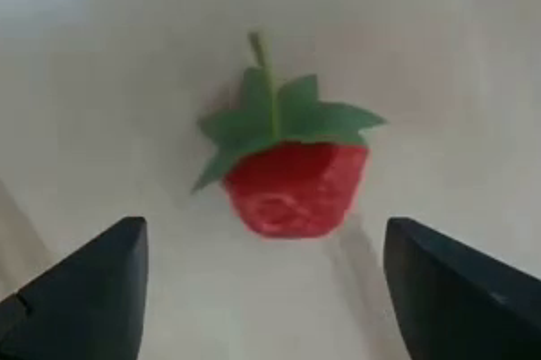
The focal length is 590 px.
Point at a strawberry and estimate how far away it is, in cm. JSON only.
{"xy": [287, 165], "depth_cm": 12.3}
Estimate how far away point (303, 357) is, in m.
0.167
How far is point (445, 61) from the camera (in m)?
0.143
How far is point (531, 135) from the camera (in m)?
0.153
